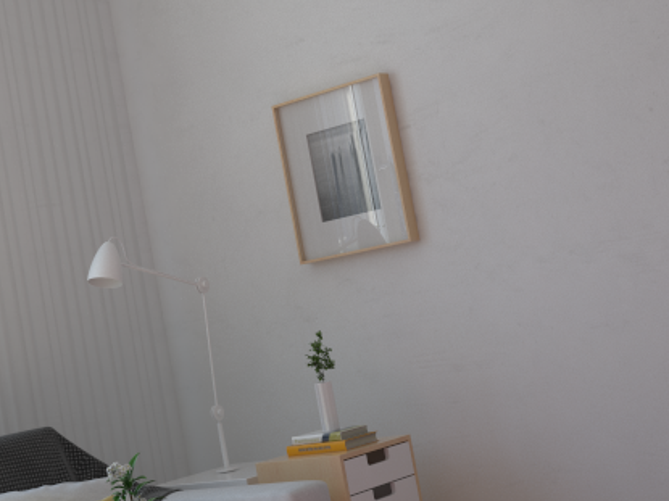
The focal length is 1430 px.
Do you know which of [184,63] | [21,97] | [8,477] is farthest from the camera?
[184,63]

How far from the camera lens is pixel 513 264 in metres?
4.21

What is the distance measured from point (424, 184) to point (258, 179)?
0.65 metres

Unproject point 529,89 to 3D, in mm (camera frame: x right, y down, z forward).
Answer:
(555, -462, 4136)

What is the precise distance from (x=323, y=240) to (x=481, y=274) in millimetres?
551

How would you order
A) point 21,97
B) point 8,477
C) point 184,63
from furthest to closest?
point 184,63, point 21,97, point 8,477

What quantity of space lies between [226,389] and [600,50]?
5.73 feet

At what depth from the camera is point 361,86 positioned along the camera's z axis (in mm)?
4423

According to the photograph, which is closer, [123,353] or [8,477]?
[8,477]

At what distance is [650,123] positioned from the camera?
12.9 feet

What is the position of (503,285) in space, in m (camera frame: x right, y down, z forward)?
(0.49, 0.10, 4.23)

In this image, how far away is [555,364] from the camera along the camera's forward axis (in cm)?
416

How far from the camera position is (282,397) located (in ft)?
15.6

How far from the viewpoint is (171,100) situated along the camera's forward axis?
4.95m

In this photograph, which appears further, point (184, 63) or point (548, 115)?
point (184, 63)

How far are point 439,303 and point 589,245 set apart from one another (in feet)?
1.72

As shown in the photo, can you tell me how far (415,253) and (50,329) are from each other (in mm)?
1178

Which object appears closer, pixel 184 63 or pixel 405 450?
pixel 405 450

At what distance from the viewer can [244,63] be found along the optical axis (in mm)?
4747

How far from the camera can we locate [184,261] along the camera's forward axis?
4.96 meters

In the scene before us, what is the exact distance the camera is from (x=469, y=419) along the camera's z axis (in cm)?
433

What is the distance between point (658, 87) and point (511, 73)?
1.46 ft

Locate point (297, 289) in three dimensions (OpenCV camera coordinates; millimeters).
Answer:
(-123, 126, 4681)
